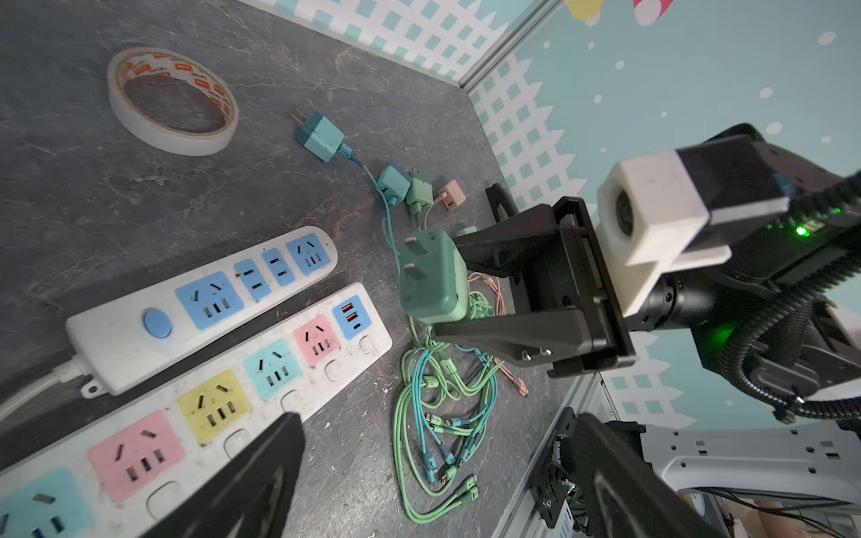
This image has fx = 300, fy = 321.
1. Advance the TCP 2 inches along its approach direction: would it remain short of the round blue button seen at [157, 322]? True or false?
True.
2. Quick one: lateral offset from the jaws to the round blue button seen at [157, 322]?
18.8 centimeters left.
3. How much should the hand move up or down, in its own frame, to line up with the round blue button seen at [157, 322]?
3.9 centimeters down.
